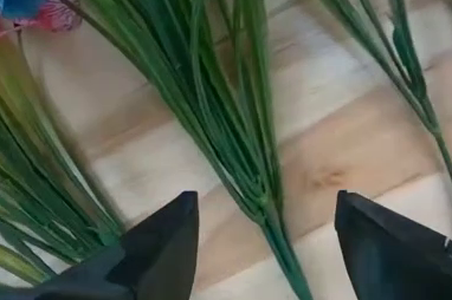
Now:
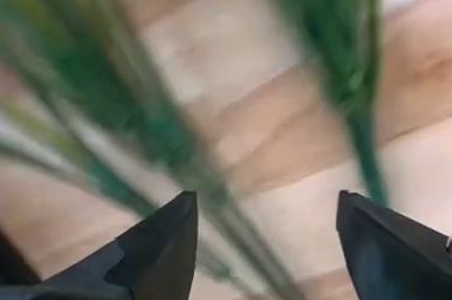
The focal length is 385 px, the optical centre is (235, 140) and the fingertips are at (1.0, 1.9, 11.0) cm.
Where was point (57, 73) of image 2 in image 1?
[14, 204]
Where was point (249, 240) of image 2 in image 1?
out of view
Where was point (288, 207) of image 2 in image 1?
out of view
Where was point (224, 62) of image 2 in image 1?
[159, 185]
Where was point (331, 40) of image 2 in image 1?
[239, 172]
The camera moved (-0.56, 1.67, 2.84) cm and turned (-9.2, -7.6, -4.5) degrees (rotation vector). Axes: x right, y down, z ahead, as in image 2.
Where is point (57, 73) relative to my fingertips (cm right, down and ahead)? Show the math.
Same point in image 1: (14, 204)
Lens distortion: small
Without the rotation = (14, 204) rotated by (9.2, 7.6, 4.5) degrees = (78, 125)
Shift in y = 125 - 73 = 52 px
Pixels from centre = 125 - 140 = -15 px
Depth = (focal length × move down - pixels from centre × move ahead) / shift = (385 × 1.67 - (-15) × 2.84) / 52 = (642.95 - (-42.6)) / 52 = 685.55 / 52 = 13.2 cm
Right of the camera = (x - centre x) × depth / focal length = (57 - 235) × 13.2 / 385 = -6.1 cm
Down from the camera = (y - centre y) × depth / focal length = (73 - 140) × 13.2 / 385 = -2.3 cm
From the fingertips = (right, down, depth) - fingertips = (-6.1, -2.3, 13.2) - (1.0, 1.9, 11.0) = (-7.1, -4.2, 2.2) cm
Is that point where the fingertips would close? no
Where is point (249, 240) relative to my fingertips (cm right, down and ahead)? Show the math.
Same point in image 1: out of view, so can't triangulate
Depth ≈ 15.2 cm
Right of the camera = (x - centre x) × depth / focal length = (249 - 235) × 15.2 / 385 = 0.6 cm
Down from the camera = (y - centre y) × depth / focal length = (240 - 140) × 15.2 / 385 = 3.9 cm
From the fingertips = (right, down, depth) - fingertips = (0.6, 3.9, 15.2) - (1.0, 1.9, 11.0) = (-0.4, 2.0, 4.2) cm
Is that point where the fingertips would close? no
